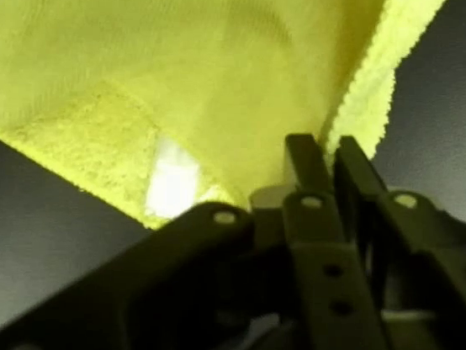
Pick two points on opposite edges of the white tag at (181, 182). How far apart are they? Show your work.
Actual span ≈ 1.9 cm
Opposite edges: (151, 175), (198, 186)
Span in the image = √((198 - 151)² + (186 - 175)²) = 48 px
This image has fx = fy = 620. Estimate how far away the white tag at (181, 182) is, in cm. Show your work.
Distance from the camera = focal length × actual span / span in the image = 620 × 1.9 / 48 = 24.5 cm
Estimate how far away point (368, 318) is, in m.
0.087
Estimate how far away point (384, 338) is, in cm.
8.3
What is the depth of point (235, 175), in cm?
21.8
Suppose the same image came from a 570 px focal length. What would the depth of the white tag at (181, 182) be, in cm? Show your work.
Distance from the camera = focal length × actual span / span in the image = 570 × 1.9 / 48 = 22.6 cm
